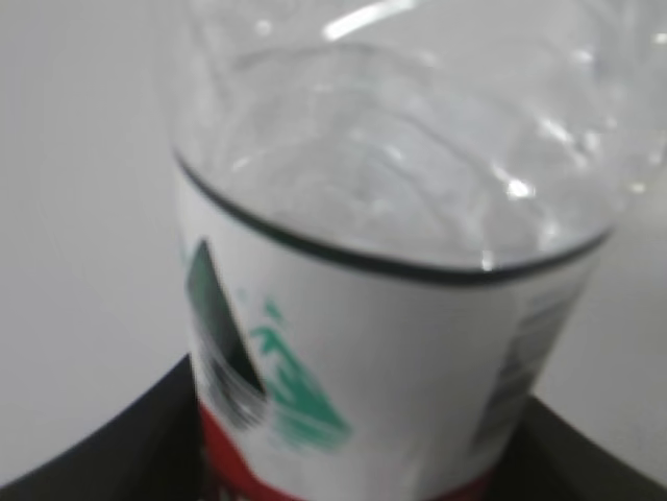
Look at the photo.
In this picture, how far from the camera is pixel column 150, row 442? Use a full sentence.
The camera sees pixel column 150, row 442 at a depth of 7.9 cm.
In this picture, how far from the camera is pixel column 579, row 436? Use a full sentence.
The camera sees pixel column 579, row 436 at a depth of 8.2 cm.
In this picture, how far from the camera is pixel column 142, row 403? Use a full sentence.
The camera sees pixel column 142, row 403 at a depth of 8.9 cm.
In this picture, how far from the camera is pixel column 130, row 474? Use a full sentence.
The camera sees pixel column 130, row 474 at a depth of 7.0 cm.
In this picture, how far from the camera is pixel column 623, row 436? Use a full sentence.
The camera sees pixel column 623, row 436 at a depth of 18.6 cm.
